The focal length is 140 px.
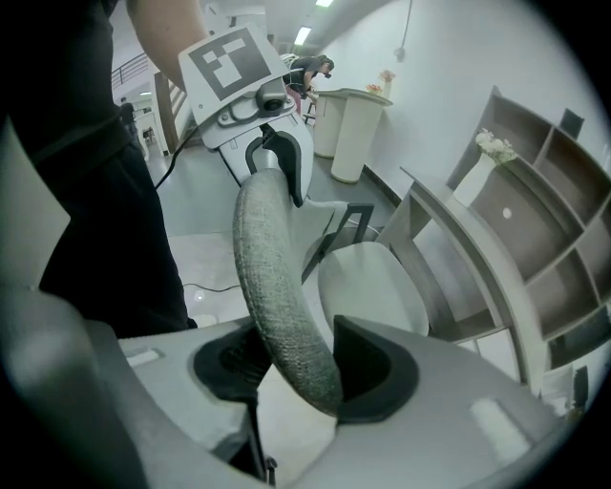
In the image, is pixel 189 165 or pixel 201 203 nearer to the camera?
pixel 201 203

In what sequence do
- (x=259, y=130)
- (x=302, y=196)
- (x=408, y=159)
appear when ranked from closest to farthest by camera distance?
(x=259, y=130)
(x=302, y=196)
(x=408, y=159)

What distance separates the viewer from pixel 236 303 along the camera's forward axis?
2.568 feet

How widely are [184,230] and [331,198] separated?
3.748 ft

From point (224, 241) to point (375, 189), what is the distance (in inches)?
55.18

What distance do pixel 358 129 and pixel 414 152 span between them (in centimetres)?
47.5

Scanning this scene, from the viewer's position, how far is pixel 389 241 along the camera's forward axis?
2.804ft

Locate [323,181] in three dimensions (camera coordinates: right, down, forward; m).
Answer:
(0.158, -0.559, 1.246)

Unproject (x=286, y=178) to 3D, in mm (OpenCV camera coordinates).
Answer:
(-26, -90, 188)

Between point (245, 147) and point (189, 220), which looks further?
point (189, 220)

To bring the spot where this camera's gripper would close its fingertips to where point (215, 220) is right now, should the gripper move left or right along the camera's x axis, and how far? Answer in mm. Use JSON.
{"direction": "left", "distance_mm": 655}

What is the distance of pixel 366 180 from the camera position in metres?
1.369

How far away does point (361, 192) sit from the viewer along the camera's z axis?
1201 millimetres

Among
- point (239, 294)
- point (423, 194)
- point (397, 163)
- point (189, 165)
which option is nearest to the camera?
point (423, 194)

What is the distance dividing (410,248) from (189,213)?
163.6 centimetres

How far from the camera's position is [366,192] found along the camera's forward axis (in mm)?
1209

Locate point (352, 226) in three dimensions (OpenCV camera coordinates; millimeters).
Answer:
(307, -108, 911)

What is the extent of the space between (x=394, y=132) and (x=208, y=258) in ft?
6.024

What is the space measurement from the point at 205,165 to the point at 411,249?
2190 millimetres

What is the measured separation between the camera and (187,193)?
109.5 cm

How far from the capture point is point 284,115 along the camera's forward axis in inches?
5.08

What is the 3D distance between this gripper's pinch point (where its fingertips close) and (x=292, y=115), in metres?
0.203

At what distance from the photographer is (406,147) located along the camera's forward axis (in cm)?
90.8

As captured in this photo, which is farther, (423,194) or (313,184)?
(313,184)

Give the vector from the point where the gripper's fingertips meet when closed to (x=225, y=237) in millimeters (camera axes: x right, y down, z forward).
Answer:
(-583, -97, 874)

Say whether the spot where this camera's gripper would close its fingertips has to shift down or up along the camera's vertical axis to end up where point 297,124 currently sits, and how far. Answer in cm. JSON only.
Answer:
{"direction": "up", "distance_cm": 19.2}

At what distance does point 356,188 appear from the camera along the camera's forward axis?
1232mm
